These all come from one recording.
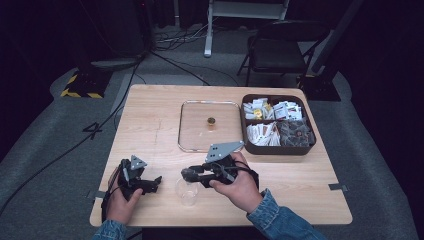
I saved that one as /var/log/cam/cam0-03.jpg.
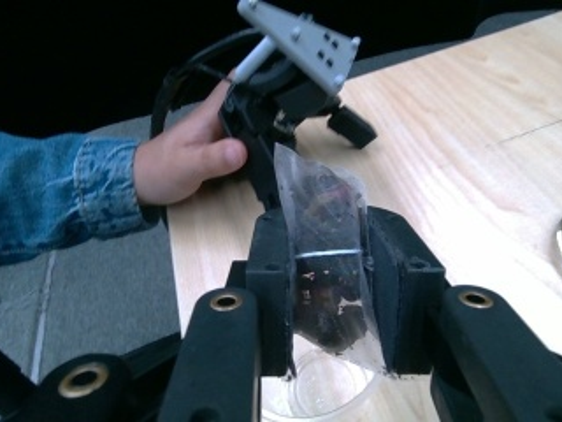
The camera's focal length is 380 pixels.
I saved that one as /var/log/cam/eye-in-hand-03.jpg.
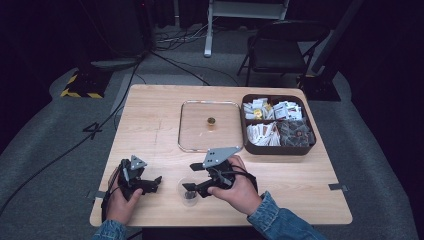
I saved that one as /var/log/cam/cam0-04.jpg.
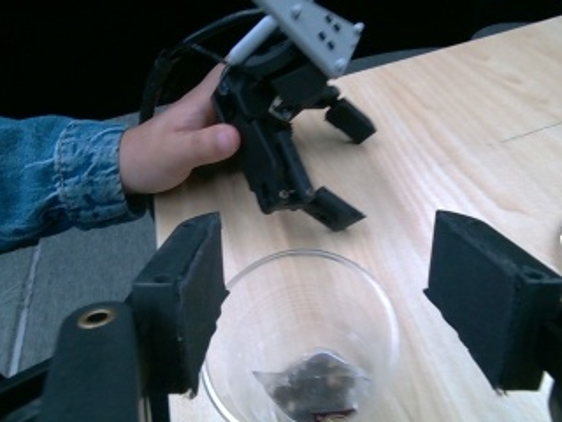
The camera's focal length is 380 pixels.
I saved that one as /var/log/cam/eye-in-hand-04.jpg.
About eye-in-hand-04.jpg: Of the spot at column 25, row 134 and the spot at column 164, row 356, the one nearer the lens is the spot at column 164, row 356.
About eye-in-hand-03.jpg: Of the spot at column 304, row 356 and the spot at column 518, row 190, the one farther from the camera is the spot at column 518, row 190.
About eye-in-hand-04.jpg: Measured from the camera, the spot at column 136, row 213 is three hundred thirteen millimetres away.
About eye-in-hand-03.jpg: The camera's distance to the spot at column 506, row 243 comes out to two hundred fifty-seven millimetres.
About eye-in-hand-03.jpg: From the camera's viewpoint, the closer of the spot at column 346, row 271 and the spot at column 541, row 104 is the spot at column 346, row 271.
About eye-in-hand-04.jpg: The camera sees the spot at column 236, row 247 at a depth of two hundred seventy-seven millimetres.
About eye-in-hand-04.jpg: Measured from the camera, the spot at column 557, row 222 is two hundred fifty-one millimetres away.
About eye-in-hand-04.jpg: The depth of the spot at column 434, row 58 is three hundred ninety-eight millimetres.
